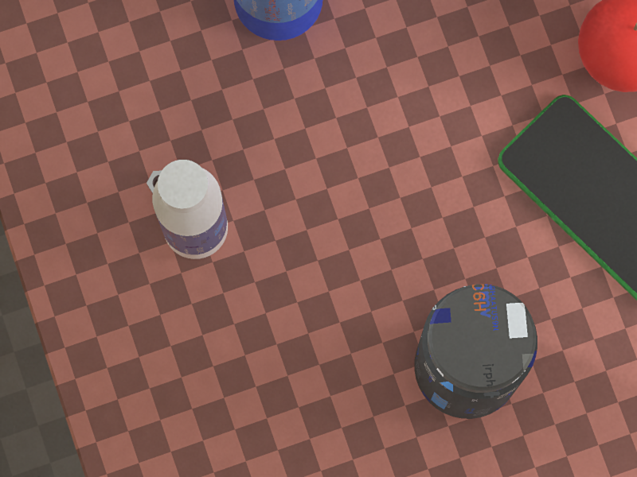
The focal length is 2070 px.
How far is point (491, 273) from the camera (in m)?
1.358
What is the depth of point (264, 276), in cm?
135.7
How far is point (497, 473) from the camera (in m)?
1.332
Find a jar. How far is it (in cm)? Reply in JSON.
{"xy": [474, 350], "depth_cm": 121.2}
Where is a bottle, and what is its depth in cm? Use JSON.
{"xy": [190, 209], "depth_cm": 124.0}
